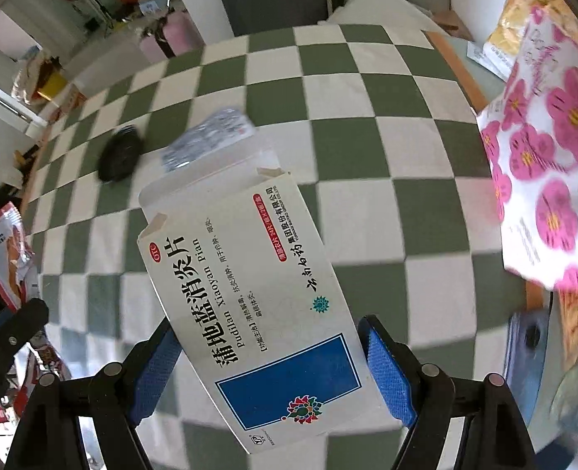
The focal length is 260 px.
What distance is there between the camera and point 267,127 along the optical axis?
10.67 inches

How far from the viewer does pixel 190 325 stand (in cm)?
9.1

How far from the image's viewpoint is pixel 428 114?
0.251m

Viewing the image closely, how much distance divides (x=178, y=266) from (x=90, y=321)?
0.283 m

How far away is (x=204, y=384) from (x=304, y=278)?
0.061 m

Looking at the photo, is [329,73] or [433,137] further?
[329,73]

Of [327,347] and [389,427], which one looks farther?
[389,427]

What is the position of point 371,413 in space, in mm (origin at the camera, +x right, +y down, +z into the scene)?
(80, 162, 185)

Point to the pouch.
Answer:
(2, 248)

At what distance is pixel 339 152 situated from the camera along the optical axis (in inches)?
9.90

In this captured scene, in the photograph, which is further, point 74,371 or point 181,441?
point 74,371

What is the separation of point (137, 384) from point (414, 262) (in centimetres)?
22.6

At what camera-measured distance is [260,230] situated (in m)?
0.096

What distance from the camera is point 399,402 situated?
63mm

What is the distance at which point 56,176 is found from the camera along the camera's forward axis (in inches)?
12.97

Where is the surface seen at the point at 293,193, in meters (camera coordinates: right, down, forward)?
(0.002, -0.016, 0.098)

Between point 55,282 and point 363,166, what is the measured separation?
1.510 feet

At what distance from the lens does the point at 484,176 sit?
22.4 centimetres
